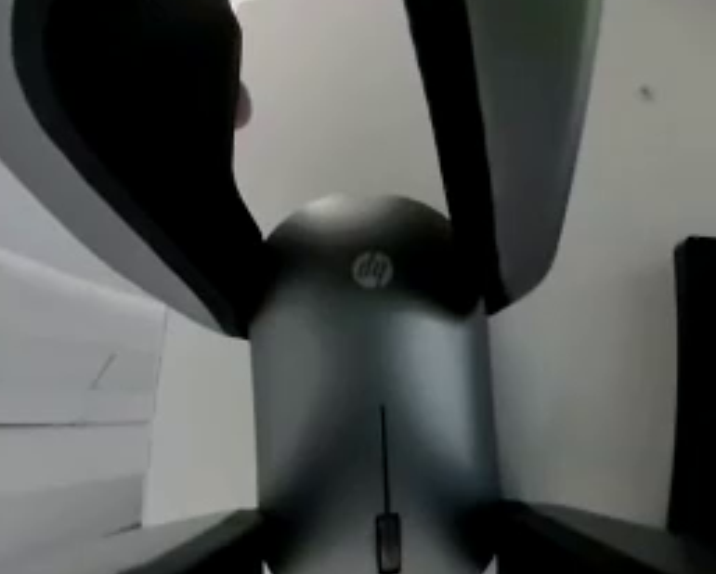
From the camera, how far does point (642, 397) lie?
0.105m

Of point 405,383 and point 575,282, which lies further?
point 575,282

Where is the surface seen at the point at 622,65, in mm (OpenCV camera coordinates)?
(99, -85, 132)

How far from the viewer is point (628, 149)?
125 millimetres

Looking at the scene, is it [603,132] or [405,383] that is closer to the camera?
[405,383]

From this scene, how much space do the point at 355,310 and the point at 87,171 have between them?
0.071 m

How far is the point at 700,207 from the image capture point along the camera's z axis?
0.368 ft

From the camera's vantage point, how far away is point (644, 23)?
134 millimetres

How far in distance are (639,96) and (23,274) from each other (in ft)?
1.675

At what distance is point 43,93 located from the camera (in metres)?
0.072

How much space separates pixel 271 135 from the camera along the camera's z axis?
175 millimetres

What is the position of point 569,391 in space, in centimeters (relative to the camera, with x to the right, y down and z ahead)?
(6.2, 3.1, 11.2)

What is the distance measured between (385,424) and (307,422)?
13 mm

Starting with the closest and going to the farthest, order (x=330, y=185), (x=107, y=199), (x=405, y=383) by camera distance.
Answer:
1. (x=405, y=383)
2. (x=107, y=199)
3. (x=330, y=185)

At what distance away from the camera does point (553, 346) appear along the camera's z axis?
11.7cm

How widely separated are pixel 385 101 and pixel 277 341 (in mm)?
124

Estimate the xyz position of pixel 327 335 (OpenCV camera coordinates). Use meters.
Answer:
(-0.005, 0.008, 0.069)

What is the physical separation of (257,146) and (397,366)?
0.465 feet

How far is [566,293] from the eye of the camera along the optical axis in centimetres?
12.0

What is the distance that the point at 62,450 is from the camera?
449 mm

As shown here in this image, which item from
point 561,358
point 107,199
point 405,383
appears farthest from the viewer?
point 561,358

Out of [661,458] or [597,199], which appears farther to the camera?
[597,199]

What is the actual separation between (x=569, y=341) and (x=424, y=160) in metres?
0.081
